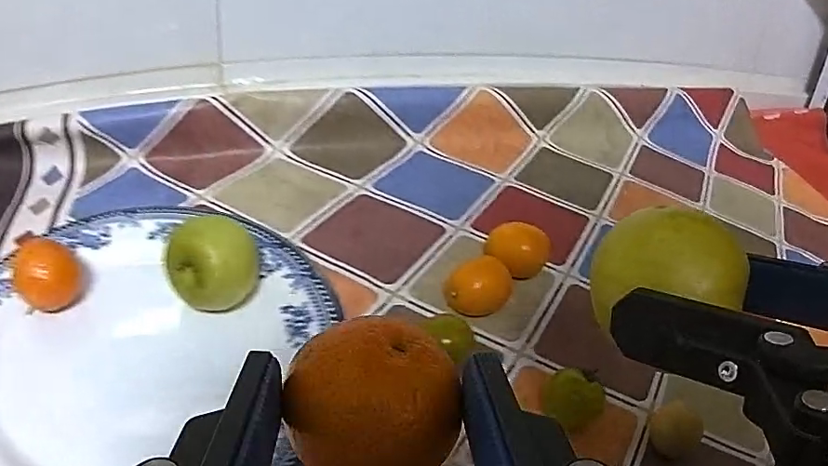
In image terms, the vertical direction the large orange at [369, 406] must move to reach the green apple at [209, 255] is up.
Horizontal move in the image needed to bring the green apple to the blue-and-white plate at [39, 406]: left.
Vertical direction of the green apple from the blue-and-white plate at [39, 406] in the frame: up
